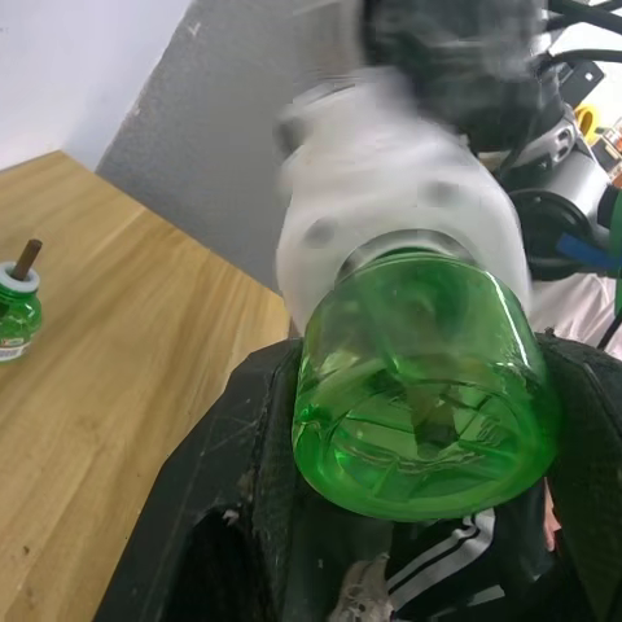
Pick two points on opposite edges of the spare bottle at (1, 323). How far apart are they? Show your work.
True size ≈ 5.8 cm
Endpoints: (1, 263), (1, 363)
Apparent size = 363 - 263 = 100 px
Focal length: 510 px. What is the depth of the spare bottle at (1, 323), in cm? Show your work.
Distance = focal length · true size / apparent size = 510 · 5.8 / 100 = 29.6 cm
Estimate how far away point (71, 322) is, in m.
0.35
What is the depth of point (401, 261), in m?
0.09
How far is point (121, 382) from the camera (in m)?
0.34
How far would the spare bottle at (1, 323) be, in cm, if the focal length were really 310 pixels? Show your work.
Distance = focal length · true size / apparent size = 310 · 5.8 / 100 = 18.0 cm
